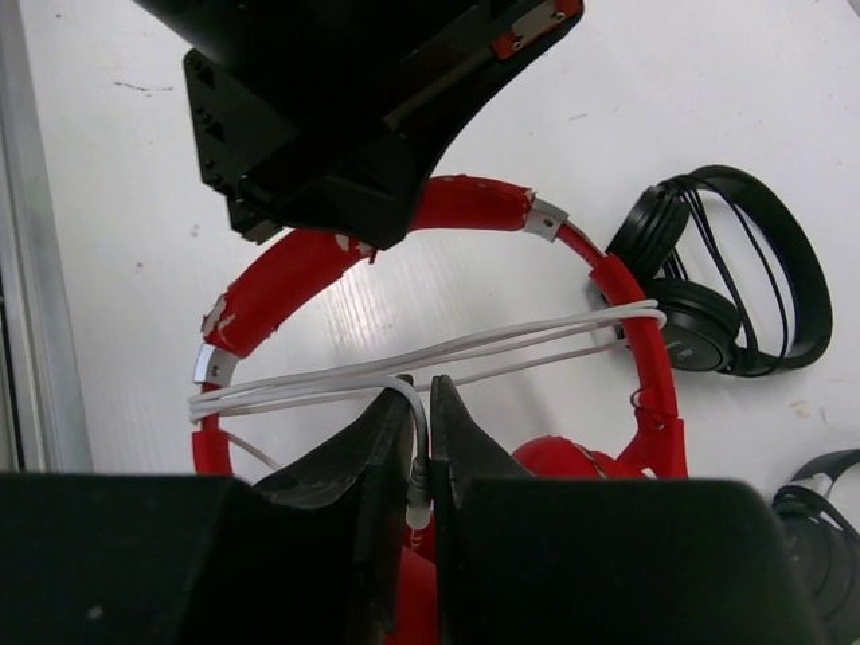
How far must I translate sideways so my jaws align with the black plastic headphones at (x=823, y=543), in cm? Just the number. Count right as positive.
20.7
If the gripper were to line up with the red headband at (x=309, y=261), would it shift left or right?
left
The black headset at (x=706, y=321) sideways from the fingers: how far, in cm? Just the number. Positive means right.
15.8
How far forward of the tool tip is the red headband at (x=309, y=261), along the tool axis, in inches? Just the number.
2.4
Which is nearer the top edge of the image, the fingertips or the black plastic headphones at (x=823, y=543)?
the fingertips
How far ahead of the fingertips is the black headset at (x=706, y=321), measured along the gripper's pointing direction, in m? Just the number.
0.113
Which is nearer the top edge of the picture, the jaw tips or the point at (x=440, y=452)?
the jaw tips
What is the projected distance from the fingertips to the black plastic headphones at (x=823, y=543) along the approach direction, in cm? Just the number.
0.7
